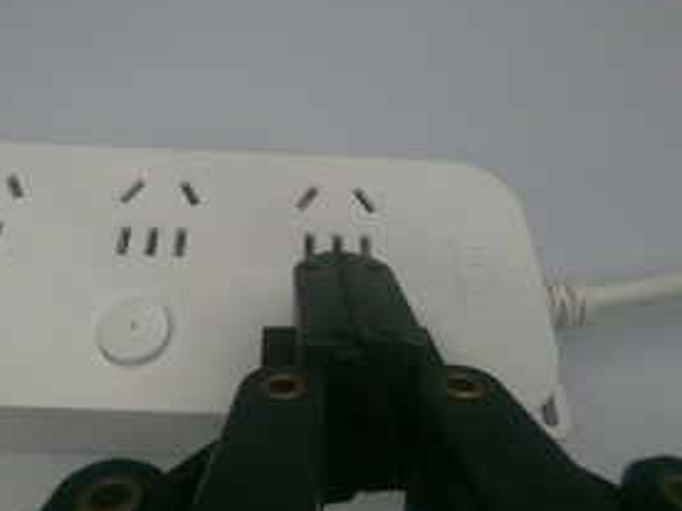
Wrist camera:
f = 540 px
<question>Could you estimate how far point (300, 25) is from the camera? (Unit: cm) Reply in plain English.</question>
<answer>From where the picture was taken, point (300, 25) is about 22.3 centimetres away.</answer>
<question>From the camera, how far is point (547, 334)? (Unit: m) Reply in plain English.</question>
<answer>Point (547, 334) sits 0.121 metres from the camera.</answer>
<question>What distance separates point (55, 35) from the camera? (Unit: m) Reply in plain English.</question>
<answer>Seen from the camera, point (55, 35) lies at a depth of 0.202 metres.</answer>
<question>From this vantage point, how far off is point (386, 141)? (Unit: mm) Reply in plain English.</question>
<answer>The camera is separated from point (386, 141) by 192 millimetres.</answer>
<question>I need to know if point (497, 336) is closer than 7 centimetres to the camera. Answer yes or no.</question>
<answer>No.</answer>
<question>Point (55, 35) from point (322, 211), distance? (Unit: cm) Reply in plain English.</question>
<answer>The actual distance between point (55, 35) and point (322, 211) is close to 14.9 centimetres.</answer>
